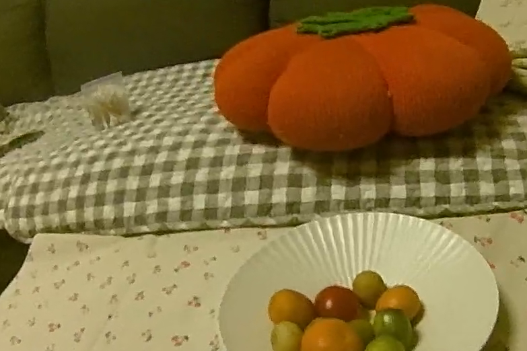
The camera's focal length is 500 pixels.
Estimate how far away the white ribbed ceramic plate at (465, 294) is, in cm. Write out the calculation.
Physical size ~ 20.9 cm
Opposite edges: (220, 334), (498, 288)
Size in pixels = sqrt((498 - 220)**2 + (334 - 288)**2) = 282 px
Depth = focal length * physical size / size in pixels = 500 * 20.9 / 282 = 37.1 cm
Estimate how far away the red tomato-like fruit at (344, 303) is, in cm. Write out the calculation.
Physical size ~ 3.6 cm
Opposite edges: (315, 299), (361, 306)
Size in pixels = sqrt((361 - 315)**2 + (306 - 299)**2) = 47 px
Depth = focal length * physical size / size in pixels = 500 * 3.6 / 47 = 38.3 cm
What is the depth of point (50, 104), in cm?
98.1
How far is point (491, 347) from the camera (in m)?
0.359
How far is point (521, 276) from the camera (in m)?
0.418
